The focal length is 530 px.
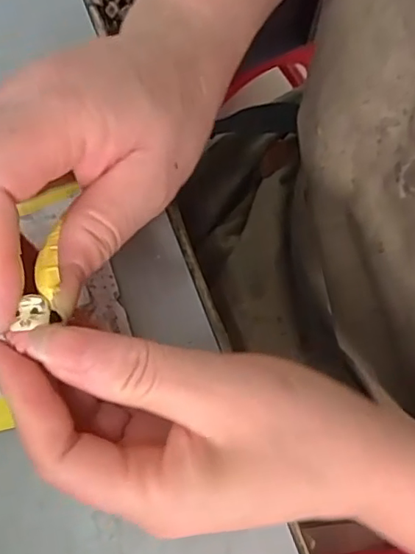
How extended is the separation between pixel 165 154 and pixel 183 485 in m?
0.111

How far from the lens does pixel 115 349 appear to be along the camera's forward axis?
162 mm

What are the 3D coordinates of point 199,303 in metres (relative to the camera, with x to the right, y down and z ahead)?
(-0.005, 0.014, 0.246)

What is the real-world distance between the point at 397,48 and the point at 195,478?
175 mm

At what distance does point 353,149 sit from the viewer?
0.261 meters

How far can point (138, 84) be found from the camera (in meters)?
0.182

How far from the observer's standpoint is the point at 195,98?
0.206m

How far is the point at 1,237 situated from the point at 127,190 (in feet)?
0.162

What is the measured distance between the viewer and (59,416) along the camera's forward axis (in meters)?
0.157

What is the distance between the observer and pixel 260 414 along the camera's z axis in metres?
0.160

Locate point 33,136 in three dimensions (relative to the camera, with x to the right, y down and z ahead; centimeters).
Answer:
(-5.1, -3.9, 15.7)

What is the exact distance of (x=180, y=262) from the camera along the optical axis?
9.97 inches

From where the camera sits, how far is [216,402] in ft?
0.524

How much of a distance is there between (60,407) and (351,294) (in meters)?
0.177

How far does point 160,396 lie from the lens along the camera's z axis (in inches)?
6.31

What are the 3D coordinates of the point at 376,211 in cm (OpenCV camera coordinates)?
(7.3, -2.6, 25.8)
